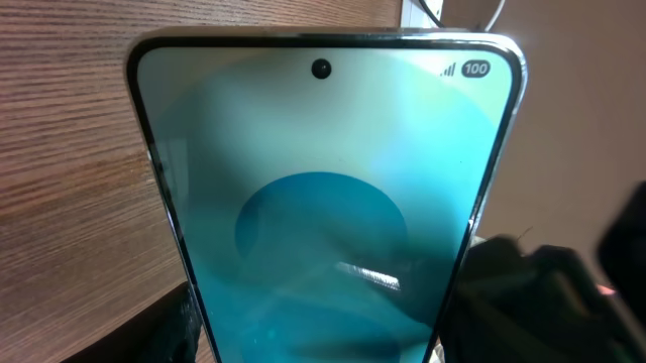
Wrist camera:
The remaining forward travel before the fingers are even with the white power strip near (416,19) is 27.5 cm.
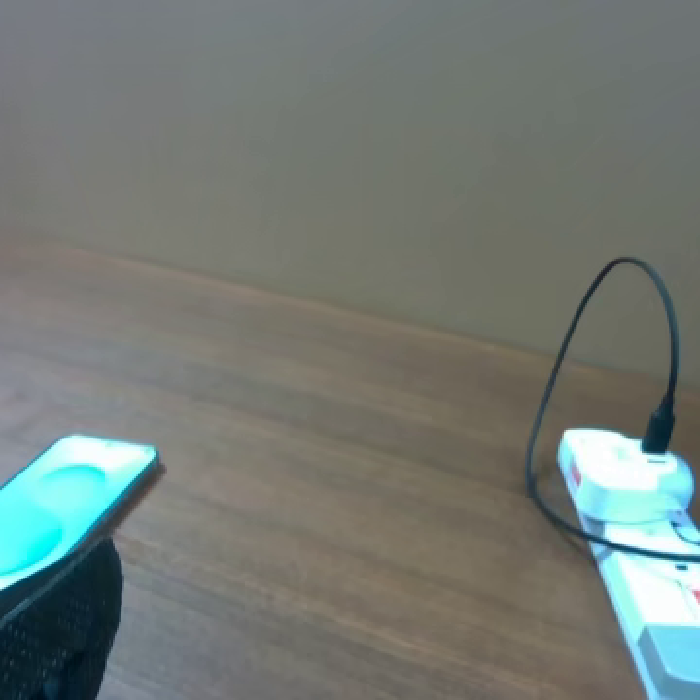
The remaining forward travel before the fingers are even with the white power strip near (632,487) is 21.9 cm.
